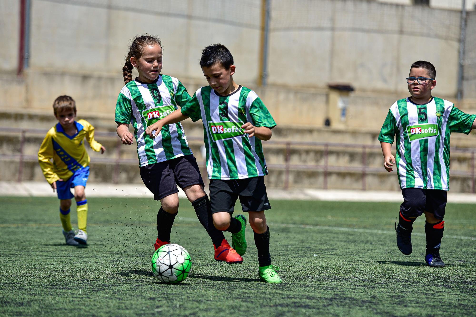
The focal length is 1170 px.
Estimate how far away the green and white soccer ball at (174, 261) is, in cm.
759.0
